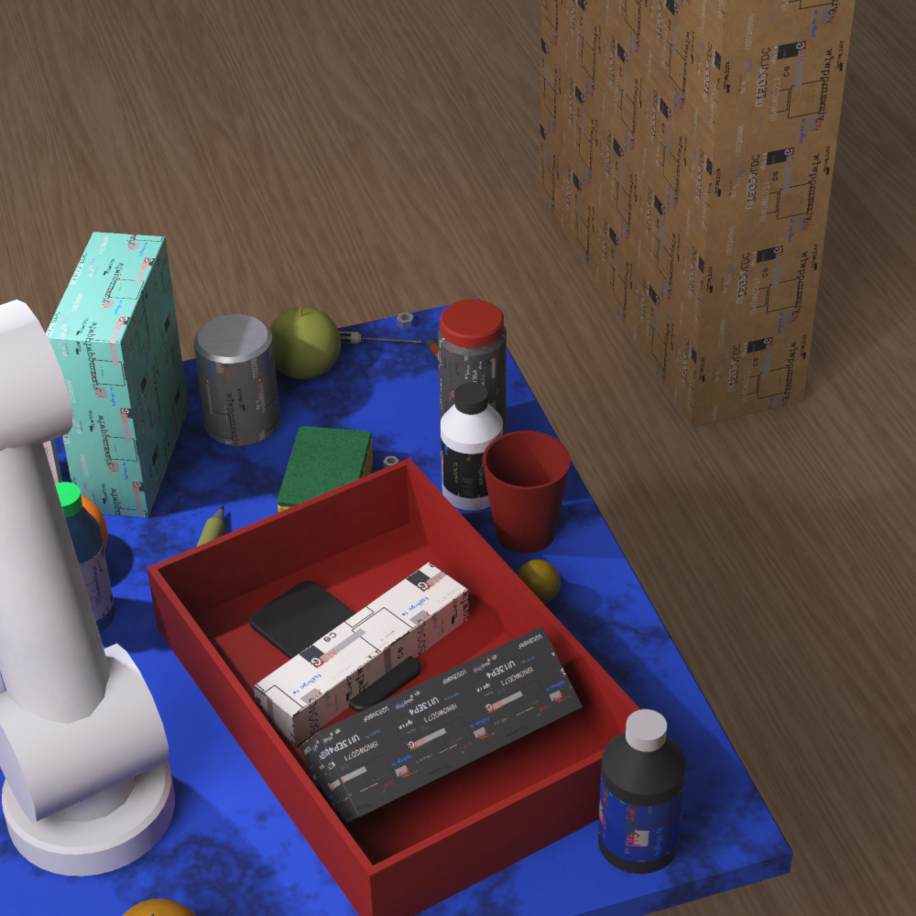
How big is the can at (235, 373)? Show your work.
Real size ~ 12.7 cm
Endpoints: (230, 314), (243, 445)
Apparent size = sqrt((243 - 230)**2 + (445 - 314)**2) = 132 px
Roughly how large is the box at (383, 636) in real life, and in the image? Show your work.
Real size ~ 20.7 cm
Endpoints: (267, 721), (458, 582)
Apparent size = sqrt((458 - 267)**2 + (721 - 582)**2) = 236 px
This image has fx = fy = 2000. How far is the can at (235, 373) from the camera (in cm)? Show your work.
Distance from the camera = focal length * real size / apparent size = 2000 * 12.7 / 132 = 192.4 cm
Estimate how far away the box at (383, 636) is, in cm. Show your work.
Distance from the camera = focal length * real size / apparent size = 2000 * 20.7 / 236 = 175.4 cm
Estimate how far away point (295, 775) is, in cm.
153.0
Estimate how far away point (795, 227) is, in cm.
291.6
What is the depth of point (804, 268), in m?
2.97
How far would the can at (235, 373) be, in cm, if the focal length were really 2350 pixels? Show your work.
Distance from the camera = focal length * real size / apparent size = 2350 * 12.7 / 132 = 226.1 cm
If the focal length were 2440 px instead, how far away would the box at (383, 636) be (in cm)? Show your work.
Distance from the camera = focal length * real size / apparent size = 2440 * 20.7 / 236 = 214.0 cm
